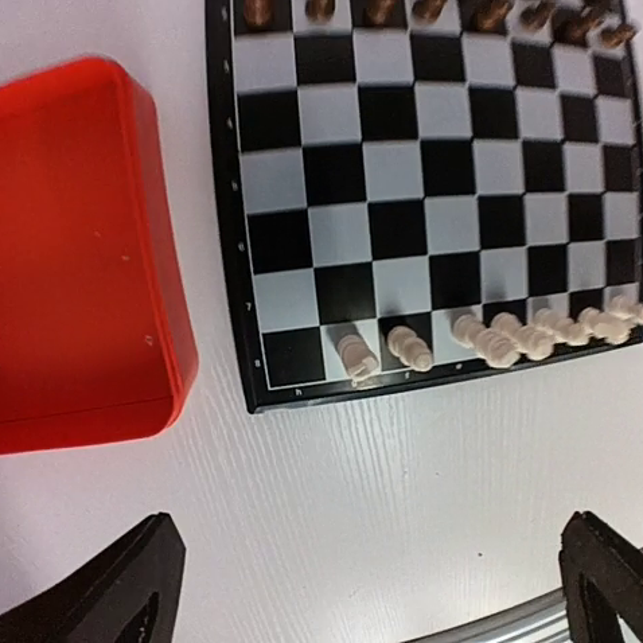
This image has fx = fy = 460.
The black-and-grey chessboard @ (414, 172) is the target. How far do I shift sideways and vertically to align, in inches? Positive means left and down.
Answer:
[-0.9, -2.1]
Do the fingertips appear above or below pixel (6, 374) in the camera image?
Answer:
below
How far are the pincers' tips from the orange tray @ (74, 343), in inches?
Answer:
8.9
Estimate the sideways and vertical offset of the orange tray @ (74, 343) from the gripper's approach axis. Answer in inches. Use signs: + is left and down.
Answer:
[6.9, 1.1]
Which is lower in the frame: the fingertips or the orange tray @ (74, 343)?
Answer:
the fingertips
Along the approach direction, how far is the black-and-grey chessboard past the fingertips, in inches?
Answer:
7.4
